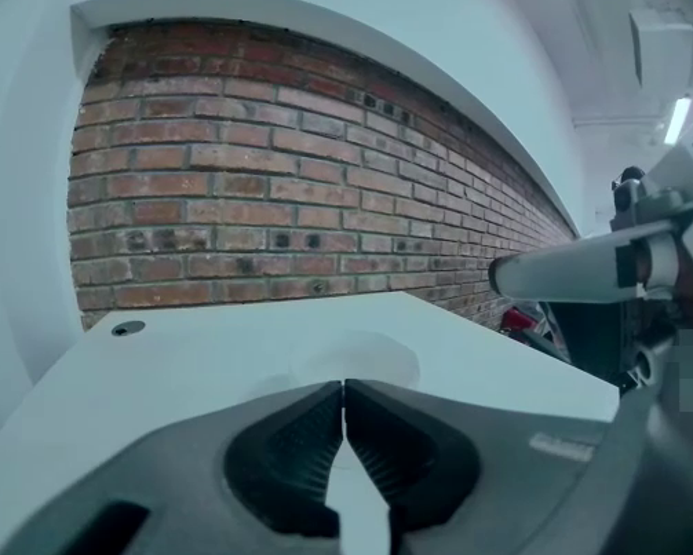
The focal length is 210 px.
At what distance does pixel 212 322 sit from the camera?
1.152ft

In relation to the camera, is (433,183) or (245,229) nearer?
(245,229)

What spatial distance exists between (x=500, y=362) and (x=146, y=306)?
70.7cm

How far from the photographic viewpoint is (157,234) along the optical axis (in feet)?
1.096

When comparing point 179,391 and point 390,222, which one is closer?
point 179,391

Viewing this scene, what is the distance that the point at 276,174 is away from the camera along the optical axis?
0.429m

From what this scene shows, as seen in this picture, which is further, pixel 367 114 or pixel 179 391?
pixel 367 114

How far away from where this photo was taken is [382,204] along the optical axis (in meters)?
0.581

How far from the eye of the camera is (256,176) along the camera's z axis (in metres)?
0.411

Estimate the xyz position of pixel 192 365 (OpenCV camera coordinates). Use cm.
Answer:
(-21.3, 12.2, 23.2)

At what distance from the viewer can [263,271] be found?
18.28 inches

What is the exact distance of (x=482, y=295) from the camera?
991mm

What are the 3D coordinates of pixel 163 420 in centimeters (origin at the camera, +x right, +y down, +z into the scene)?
(-18.7, 14.7, 14.1)

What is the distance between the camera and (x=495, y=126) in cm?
63.2

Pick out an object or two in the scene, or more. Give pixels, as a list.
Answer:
- cup (361, 353)
- small grey round disc (126, 328)

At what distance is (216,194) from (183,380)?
0.362m

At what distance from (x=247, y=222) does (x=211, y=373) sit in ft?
1.051

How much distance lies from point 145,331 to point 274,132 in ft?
1.608
